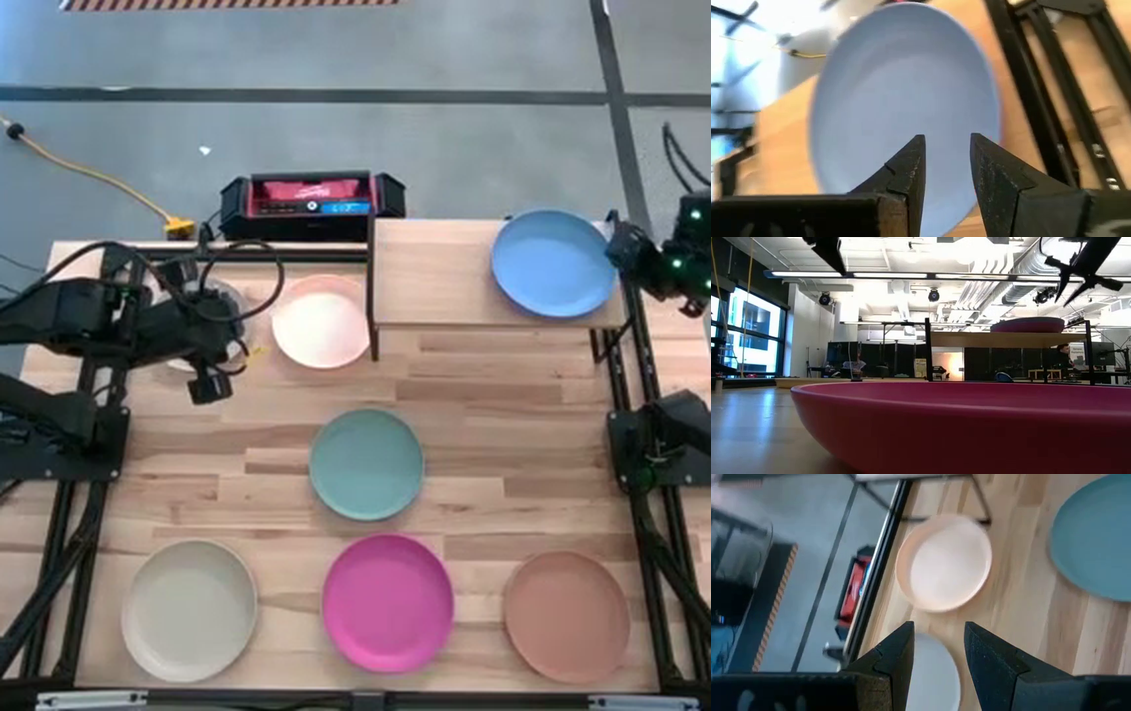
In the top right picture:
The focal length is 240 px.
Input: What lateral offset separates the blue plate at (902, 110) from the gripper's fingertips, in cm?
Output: left: 3.2
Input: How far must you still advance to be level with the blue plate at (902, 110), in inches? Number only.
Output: 4.5
